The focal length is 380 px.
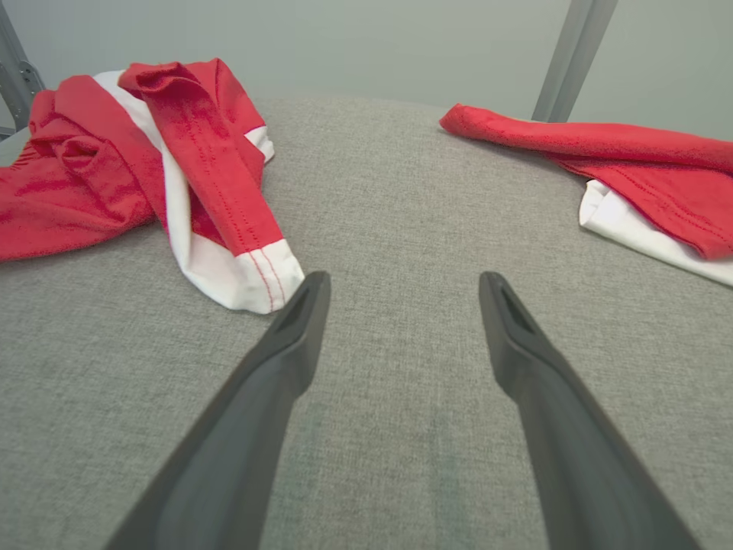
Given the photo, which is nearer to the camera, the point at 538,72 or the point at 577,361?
the point at 577,361

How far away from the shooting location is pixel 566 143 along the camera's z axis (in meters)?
0.247

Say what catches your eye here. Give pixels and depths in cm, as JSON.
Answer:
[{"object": "garment", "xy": [706, 175], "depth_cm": 22.4}]

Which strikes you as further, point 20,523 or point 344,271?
point 344,271

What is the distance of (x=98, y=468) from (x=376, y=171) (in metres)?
0.204

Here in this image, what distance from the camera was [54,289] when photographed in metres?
0.175

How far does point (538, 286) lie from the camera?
0.610 feet

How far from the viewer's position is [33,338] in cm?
15.9

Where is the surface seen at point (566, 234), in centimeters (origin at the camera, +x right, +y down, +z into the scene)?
(12.0, -2.4, 21.4)

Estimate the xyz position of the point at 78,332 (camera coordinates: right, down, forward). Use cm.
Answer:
(-12.0, 2.4, 16.2)

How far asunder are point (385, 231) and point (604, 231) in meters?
0.131

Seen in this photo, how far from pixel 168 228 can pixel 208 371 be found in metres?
0.073

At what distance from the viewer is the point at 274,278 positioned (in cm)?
15.9

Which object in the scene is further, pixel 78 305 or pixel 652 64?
pixel 652 64

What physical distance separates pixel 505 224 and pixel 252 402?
0.613 feet

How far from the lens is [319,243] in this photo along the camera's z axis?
19.9cm

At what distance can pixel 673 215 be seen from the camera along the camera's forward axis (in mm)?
209

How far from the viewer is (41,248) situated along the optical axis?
7.12 inches
